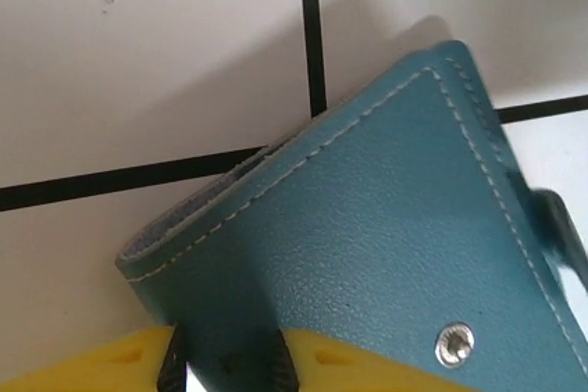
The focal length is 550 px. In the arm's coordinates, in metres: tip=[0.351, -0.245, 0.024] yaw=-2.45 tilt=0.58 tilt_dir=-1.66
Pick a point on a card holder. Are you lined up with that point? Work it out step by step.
Card holder: at (391, 235)
Going straight down, the gripper lands at: (229, 353)
Gap right in the picture ≈ 0.027 m
Gap up in the picture ≈ 0.020 m
Picture right, in the arm's axes = (cos(yaw), sin(yaw)) = (cos(-2.45), sin(-2.45)) = (-0.770, -0.638)
Picture up, in the arm's axes = (-sin(yaw), cos(yaw)) = (0.638, -0.770)
Move = gap right × picture right + gap up × picture up = 0.027 × (-0.770, -0.638) + 0.020 × (0.638, -0.770) = (-0.008, -0.033) m
Target = tip + move = (0.351, -0.245) + (-0.008, -0.033) = (0.343, -0.278) m
Length of the move = √((-0.008)² + (-0.033)²) = 0.034 m
Lined up (within 0.02 m)? 0.034 ≥ 0.02, so no
